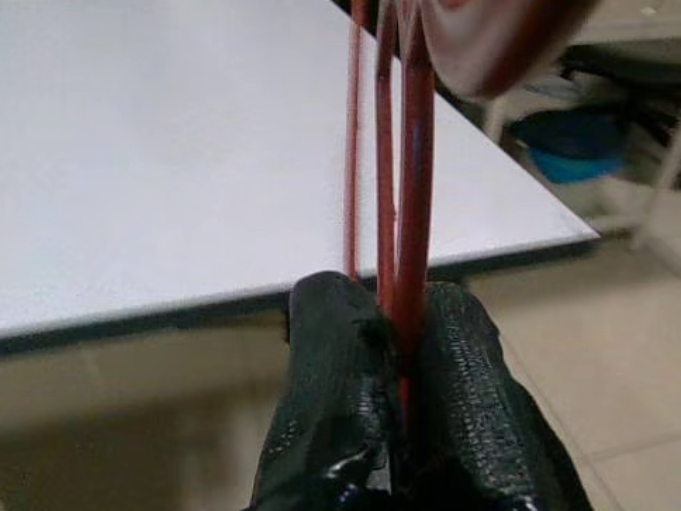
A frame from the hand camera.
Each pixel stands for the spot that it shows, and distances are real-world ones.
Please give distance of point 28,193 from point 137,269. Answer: ~4.6 in.
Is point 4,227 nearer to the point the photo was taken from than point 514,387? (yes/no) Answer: No.
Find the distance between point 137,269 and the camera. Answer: ~12.3 in.
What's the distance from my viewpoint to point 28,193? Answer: ~14.6 in.
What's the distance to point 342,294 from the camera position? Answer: ~3.1 in.
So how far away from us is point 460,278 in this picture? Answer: ~13.1 in.
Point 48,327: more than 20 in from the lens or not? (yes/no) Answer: No.
